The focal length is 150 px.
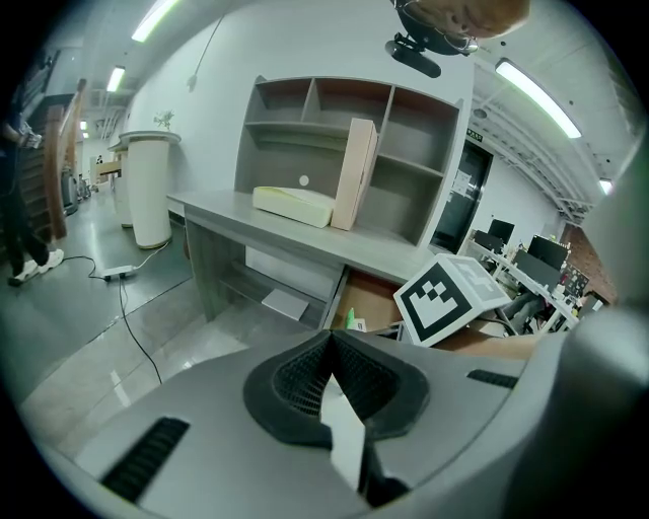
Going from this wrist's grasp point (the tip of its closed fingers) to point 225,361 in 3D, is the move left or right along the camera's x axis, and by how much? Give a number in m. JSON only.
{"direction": "left", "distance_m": 0.057}

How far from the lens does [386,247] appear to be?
41.0 cm

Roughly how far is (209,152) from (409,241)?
1299 mm

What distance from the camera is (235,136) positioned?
0.676 meters

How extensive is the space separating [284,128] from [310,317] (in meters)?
0.861

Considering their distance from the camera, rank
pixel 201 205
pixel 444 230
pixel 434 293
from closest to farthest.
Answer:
pixel 434 293 → pixel 201 205 → pixel 444 230

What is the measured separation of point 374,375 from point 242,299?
3.578 feet

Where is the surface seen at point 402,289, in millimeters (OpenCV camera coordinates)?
(79, 33, 146)

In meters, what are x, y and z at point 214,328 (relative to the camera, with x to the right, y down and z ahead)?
(-0.635, 0.408, 0.713)

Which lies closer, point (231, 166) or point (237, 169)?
point (237, 169)

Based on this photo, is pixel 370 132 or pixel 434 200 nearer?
pixel 370 132

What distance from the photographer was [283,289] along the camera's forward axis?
0.760 metres

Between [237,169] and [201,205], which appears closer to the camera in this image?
[201,205]

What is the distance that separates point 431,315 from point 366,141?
0.435 m

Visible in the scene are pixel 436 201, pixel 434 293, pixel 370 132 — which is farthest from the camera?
pixel 436 201

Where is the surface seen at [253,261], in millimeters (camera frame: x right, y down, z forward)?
(-445, 21, 881)

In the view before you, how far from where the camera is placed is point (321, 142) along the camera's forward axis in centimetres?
58.6

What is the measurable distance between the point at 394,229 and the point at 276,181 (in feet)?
2.062

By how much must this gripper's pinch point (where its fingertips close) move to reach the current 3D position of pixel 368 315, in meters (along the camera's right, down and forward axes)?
(0.096, 0.089, 0.242)

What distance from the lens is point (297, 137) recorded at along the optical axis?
23.61 inches

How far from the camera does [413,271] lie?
0.311 metres

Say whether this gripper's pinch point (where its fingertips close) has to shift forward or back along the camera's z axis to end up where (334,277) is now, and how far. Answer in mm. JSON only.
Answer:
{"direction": "forward", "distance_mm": 248}

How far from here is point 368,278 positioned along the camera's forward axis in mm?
430

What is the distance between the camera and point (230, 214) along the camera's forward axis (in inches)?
13.94

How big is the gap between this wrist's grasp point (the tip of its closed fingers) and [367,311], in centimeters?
28.0

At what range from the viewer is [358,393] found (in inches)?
2.97

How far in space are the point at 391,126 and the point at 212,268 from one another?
1.048 metres
